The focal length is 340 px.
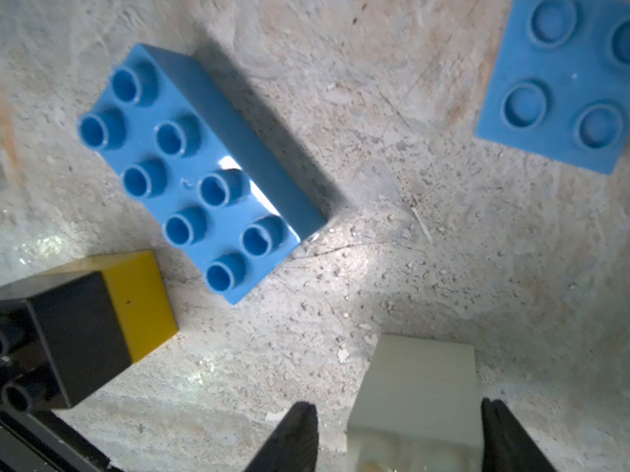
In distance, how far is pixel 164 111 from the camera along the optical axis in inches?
3.94

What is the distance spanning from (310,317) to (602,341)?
0.311 ft

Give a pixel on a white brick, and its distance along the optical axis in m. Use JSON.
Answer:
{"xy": [415, 387], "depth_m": 0.088}

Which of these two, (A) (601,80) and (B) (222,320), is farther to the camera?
(B) (222,320)

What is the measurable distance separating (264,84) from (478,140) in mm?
64

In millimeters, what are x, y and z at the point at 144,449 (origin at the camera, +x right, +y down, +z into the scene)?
(-71, 87, 172)

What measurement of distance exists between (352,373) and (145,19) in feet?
0.403

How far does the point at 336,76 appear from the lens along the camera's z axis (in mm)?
96

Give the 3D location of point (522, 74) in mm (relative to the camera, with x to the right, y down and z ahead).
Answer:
(45, -33, 66)

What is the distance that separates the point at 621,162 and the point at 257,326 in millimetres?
125

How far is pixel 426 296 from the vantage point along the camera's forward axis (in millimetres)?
105

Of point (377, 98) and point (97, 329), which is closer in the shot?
point (377, 98)

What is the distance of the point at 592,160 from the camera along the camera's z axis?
6.5 centimetres

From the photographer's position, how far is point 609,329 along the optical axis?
0.088 m

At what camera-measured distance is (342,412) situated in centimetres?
13.0

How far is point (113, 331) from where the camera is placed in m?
0.127

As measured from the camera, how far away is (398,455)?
75 millimetres

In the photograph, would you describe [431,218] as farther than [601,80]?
Yes
